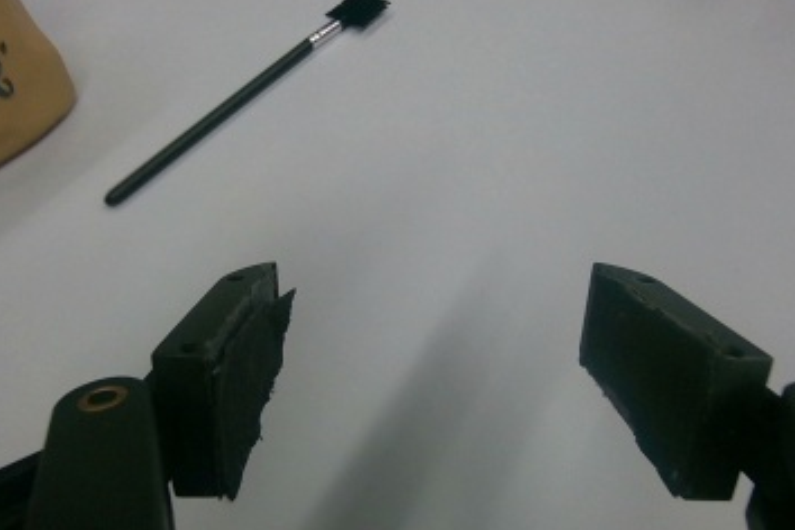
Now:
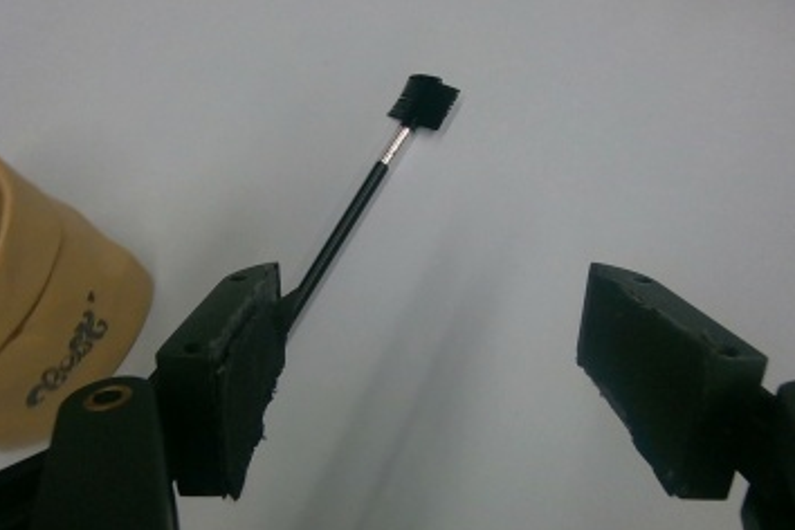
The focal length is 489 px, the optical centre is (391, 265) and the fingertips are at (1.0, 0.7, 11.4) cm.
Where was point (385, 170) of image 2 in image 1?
[311, 47]
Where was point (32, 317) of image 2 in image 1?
out of view
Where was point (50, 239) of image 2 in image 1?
out of view
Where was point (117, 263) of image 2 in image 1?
[41, 44]
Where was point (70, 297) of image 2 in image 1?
out of view
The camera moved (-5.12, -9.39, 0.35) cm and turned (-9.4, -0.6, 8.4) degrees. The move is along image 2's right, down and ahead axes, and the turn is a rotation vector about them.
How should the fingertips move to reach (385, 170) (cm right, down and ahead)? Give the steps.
Same point in image 1: (311, 47)
Lens distortion: small
Without the rotation = (311, 47) rotated by (9.4, 0.6, -8.4) degrees = (269, -41)
Shift in y = -41 − 170 = -211 px
Pixels from centre = -41 − 265 = -306 px
Depth = (focal length × move down − pixels from centre × move ahead) / shift = (489 × (-9.39) − (-306) × 0.35) / (-211) = (-4591.71 − (-107.1)) / (-211) = -4484.61 / (-211) = 21.3 cm
Right of the camera = (x − centre x) × depth / focal length = (385 − 391) × 21.3 / 489 = -0.3 cm
Down from the camera = (y − centre y) × depth / focal length = (170 − 265) × 21.3 / 489 = -4.1 cm
From the fingertips = (right, down, depth) − fingertips = (-0.3, -4.1, 21.3) − (1.0, 0.7, 11.4) = (-1.3, -4.8, 9.9) cm
Is that point where the fingertips would close? no
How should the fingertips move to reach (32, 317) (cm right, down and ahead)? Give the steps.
Same point in image 1: out of view, so can't triangulate
Depth ≈ 13.7 cm
Right of the camera = (x − centre x) × depth / focal length = (32 − 391) × 13.7 / 489 = -10.1 cm
Down from the camera = (y − centre y) × depth / focal length = (317 − 265) × 13.7 / 489 = 1.5 cm
From the fingertips = (right, down, depth) − fingertips = (-10.1, 1.5, 13.7) − (1.0, 0.7, 11.4) = (-11.1, 0.8, 2.3) cm
Is that point where the fingertips would close? no
